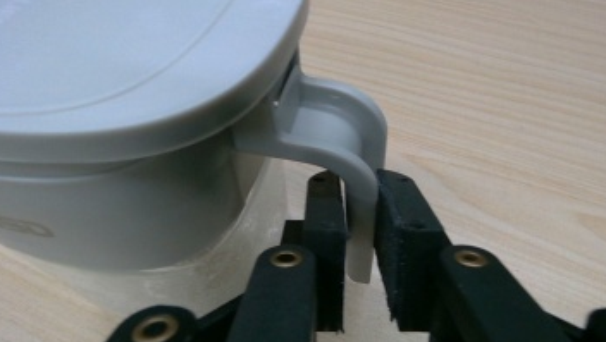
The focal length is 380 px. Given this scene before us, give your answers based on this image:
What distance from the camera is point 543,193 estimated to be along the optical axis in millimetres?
178

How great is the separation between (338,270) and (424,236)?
1.9cm

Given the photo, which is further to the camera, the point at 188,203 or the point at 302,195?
the point at 302,195

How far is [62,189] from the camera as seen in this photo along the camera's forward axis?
73mm

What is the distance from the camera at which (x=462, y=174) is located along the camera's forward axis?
18.7cm

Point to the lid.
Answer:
[117, 48]

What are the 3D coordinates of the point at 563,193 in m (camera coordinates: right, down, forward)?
(0.130, 0.011, 0.178)

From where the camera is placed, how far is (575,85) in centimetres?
22.7

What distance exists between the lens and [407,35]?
0.264 metres

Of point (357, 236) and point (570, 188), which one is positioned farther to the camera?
point (570, 188)

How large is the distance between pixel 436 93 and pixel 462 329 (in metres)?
0.191

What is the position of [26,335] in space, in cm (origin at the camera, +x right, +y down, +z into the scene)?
(-10.4, 6.3, 14.6)

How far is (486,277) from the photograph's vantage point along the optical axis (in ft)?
0.205

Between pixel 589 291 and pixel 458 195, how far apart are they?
66 mm

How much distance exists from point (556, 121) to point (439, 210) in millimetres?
101

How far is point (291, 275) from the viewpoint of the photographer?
6.5 centimetres

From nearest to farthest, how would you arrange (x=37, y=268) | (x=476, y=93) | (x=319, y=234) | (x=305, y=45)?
(x=319, y=234)
(x=37, y=268)
(x=476, y=93)
(x=305, y=45)

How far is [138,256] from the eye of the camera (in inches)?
3.85
